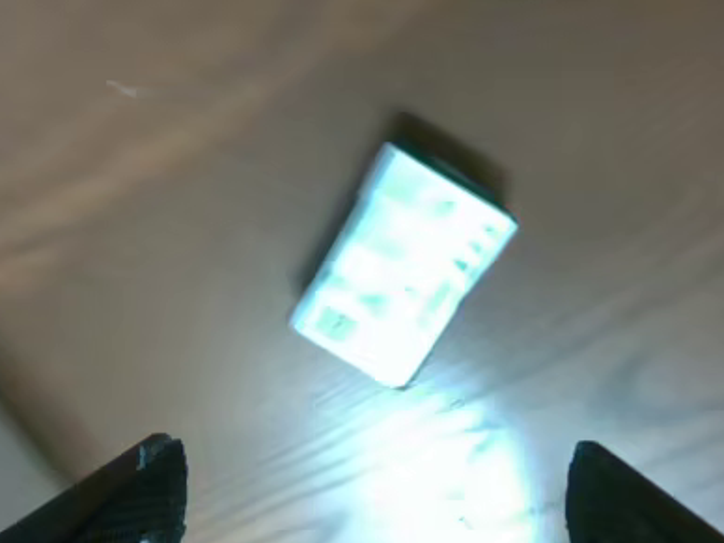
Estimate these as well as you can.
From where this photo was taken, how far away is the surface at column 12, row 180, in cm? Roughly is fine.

Estimated at 28 cm.

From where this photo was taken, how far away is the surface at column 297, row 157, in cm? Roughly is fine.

Estimated at 27 cm.

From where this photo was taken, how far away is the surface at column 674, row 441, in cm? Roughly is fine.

Estimated at 28 cm.

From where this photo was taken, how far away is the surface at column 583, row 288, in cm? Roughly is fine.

Estimated at 27 cm.

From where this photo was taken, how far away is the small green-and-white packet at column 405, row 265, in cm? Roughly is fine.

Estimated at 24 cm.

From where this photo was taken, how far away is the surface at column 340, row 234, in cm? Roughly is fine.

Estimated at 25 cm.

